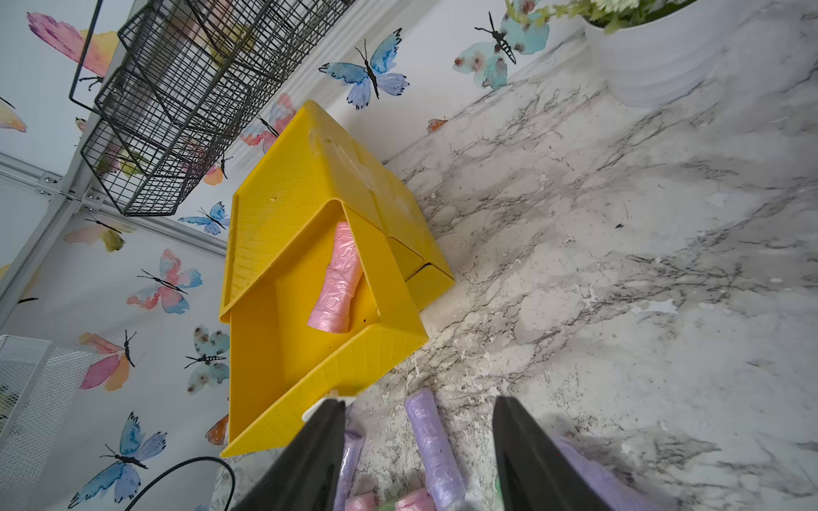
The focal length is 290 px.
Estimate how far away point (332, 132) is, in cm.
35.5
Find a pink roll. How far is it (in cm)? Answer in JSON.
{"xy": [345, 270], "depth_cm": 27.2}
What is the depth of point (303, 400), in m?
0.224
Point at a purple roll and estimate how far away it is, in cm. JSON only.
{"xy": [444, 480], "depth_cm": 29.6}
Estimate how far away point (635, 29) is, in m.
0.253
